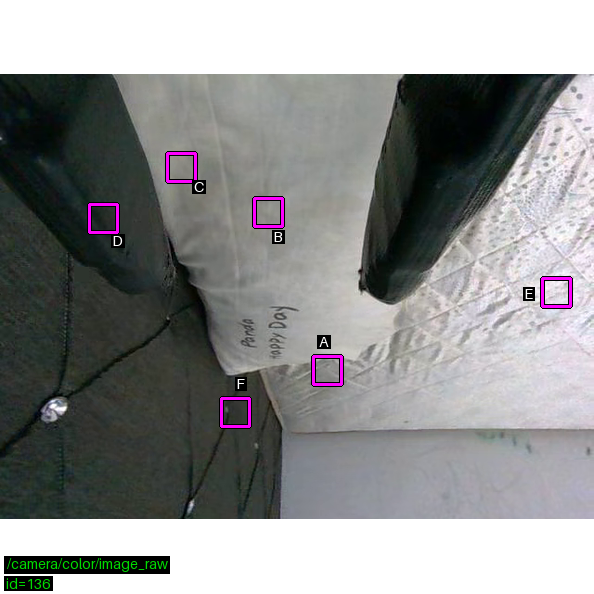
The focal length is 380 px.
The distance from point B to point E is 0.611 metres.
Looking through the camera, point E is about 0.689 metres away.
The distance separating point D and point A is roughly 0.888 metres.
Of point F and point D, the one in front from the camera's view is point D.
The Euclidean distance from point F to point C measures 0.516 metres.
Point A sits 0.933 metres from the camera.
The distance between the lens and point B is 0.334 metres.
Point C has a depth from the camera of 0.308 metres.
